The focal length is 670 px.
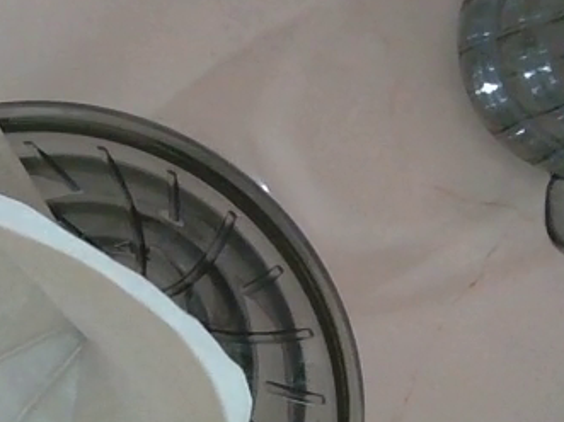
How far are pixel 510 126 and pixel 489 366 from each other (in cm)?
10.4

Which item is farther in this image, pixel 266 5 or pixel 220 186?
pixel 266 5

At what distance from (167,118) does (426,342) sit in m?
0.145

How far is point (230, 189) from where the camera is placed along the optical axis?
108 mm

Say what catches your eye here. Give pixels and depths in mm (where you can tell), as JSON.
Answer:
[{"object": "coffee filter", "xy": [109, 305]}, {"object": "dripper", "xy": [283, 271], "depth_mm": 113}]

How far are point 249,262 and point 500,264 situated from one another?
0.196 metres

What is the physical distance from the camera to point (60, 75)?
269 mm

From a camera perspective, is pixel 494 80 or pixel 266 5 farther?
pixel 266 5

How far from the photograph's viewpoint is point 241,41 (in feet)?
0.895

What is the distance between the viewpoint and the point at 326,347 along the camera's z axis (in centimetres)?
11.1

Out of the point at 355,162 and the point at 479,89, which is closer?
the point at 479,89

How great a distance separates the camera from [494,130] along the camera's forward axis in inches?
10.47

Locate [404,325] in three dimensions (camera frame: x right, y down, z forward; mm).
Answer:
(52, 49, 289)

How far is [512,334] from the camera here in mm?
292

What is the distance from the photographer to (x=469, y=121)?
0.283 metres

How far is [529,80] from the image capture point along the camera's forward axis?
0.782ft

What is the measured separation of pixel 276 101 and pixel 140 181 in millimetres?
165

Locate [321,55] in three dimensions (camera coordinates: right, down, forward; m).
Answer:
(0.015, -0.062, 0.276)
